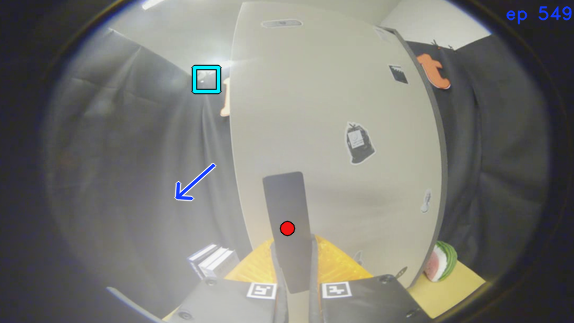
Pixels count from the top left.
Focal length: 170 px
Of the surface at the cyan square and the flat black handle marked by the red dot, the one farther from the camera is the surface at the cyan square.
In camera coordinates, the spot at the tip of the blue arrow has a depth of 69.1 cm.
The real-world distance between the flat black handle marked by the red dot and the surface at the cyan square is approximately 120.7 cm.
